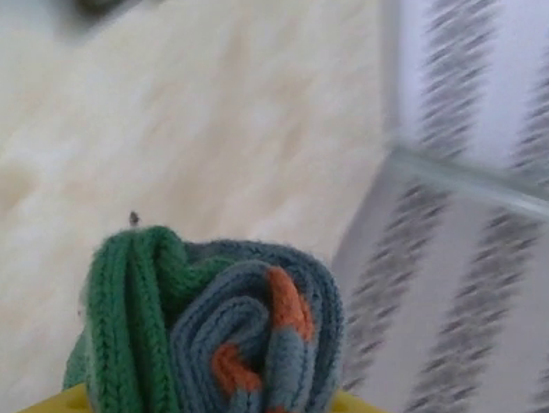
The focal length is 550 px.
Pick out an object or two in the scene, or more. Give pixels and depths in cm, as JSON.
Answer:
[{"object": "blue-grey sock", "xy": [209, 346], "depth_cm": 7.8}]

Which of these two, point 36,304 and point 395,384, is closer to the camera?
point 36,304

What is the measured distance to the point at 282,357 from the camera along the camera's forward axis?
0.249 feet

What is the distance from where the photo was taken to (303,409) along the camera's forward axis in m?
0.07

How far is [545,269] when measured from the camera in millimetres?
826

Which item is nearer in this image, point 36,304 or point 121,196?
point 36,304

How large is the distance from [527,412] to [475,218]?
28.2cm

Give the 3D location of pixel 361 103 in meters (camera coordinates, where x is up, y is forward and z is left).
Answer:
(0.123, 0.681, -0.103)

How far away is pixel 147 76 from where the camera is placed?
0.30 meters

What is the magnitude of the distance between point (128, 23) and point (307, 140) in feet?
1.01

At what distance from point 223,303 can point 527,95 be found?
725 mm

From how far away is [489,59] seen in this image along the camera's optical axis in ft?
2.28

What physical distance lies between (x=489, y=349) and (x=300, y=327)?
2.559 ft

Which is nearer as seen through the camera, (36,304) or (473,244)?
(36,304)

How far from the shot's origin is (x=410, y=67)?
0.76 metres

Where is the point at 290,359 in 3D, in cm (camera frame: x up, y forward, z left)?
(-2.1, 7.6, -0.2)

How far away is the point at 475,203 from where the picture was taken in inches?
35.20

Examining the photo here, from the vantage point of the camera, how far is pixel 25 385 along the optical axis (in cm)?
30.0
